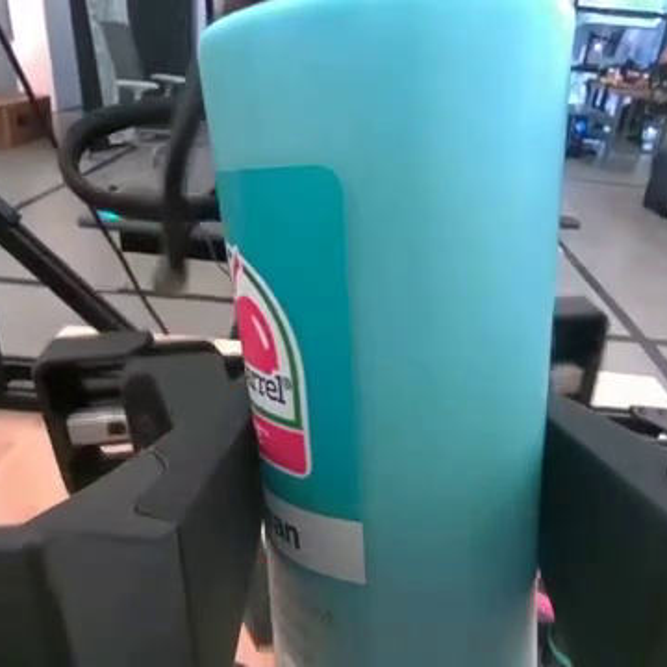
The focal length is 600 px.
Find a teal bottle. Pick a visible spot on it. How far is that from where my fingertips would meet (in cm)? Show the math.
Where the fingertips would meet: pixel (401, 438), depth ≈ 10.9 cm
Teal bottle: pixel (388, 100), depth ≈ 6.3 cm
Ahead = object depth - fingertip depth = 6.3 - 10.9 = -4.6 cm
Right of the fingertips ≈ -0.6 cm
Down from the fingertips ≈ -4.3 cm
Straight-line distance = sqrt(ahead^2 + right^2 + down^2) = sqrt((-4.6)^2 + (-0.6)^2 + (-4.3)^2) = 6.3 cm
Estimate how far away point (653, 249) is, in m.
3.975
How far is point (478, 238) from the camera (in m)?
0.069
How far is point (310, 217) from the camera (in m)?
0.069
